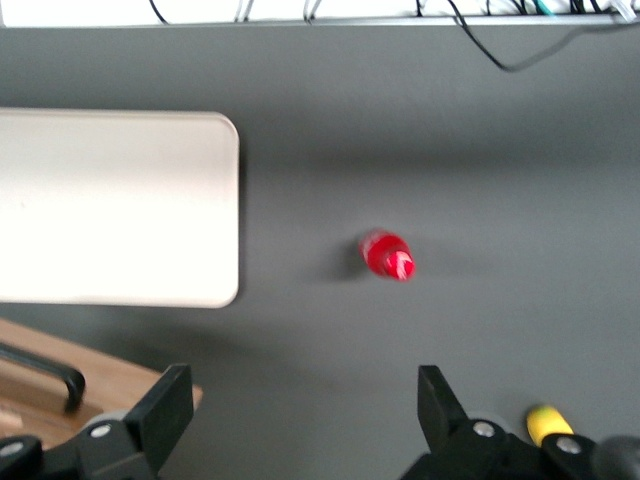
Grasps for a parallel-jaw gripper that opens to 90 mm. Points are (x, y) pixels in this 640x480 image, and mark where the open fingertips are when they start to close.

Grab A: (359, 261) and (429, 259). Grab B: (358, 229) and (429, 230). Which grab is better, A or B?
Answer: A

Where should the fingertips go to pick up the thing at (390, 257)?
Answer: [[375, 282], [407, 237]]

